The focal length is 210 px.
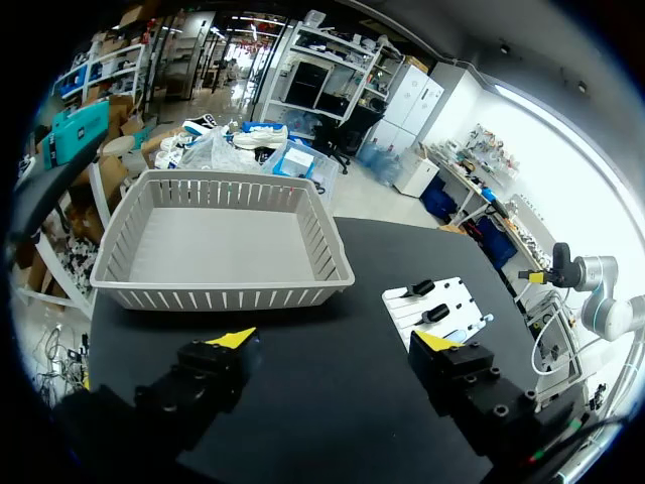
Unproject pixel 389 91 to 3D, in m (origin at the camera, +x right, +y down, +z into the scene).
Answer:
(0.786, -2.464, 2.463)

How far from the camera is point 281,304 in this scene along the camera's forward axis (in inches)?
10.48

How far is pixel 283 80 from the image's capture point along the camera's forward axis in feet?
6.889

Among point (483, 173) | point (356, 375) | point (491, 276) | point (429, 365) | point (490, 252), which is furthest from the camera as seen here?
point (483, 173)

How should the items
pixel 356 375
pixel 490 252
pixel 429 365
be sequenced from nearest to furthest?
1. pixel 429 365
2. pixel 356 375
3. pixel 490 252

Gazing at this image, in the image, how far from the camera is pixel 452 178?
303.0 cm

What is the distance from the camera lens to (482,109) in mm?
2476

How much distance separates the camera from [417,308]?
382 millimetres

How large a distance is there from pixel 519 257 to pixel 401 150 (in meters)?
2.555

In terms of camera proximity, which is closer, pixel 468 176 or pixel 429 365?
pixel 429 365

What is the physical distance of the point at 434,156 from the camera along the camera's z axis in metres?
2.871

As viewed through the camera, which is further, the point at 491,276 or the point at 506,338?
the point at 491,276

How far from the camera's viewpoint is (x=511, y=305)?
1.969 ft

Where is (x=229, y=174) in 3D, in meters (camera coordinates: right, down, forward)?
(-0.193, -0.141, 0.326)

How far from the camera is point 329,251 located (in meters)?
0.319

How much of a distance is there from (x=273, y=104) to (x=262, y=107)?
0.558 ft

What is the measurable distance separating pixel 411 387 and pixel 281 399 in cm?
19.7

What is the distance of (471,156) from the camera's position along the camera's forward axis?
2846 mm

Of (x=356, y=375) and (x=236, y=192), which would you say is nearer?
(x=356, y=375)

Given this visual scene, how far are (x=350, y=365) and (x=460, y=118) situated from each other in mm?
4261

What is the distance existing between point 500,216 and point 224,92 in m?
5.393

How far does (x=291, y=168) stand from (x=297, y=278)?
0.501m

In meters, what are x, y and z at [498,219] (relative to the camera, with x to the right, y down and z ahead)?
(2.085, -0.447, 2.159)
